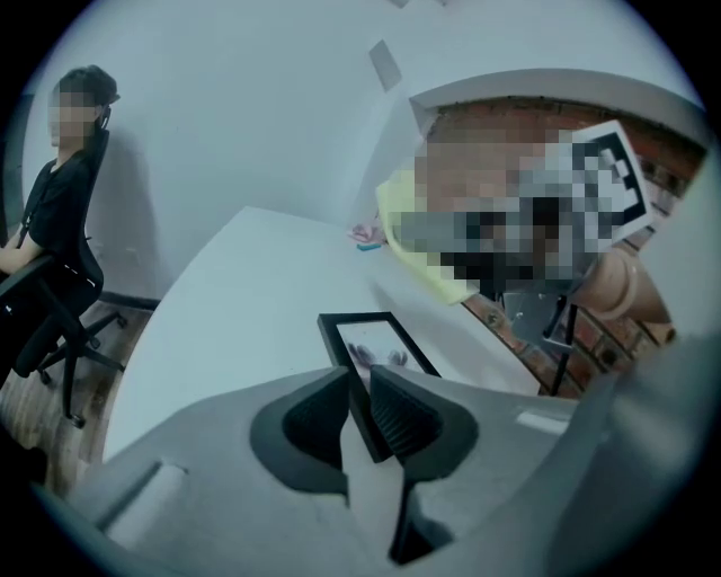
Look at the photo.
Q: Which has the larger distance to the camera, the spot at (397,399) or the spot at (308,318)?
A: The spot at (308,318).
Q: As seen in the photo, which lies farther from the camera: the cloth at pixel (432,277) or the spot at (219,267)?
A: The spot at (219,267).
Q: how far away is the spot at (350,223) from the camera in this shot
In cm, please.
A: About 74.9 cm.
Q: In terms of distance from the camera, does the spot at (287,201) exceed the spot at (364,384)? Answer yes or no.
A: Yes.
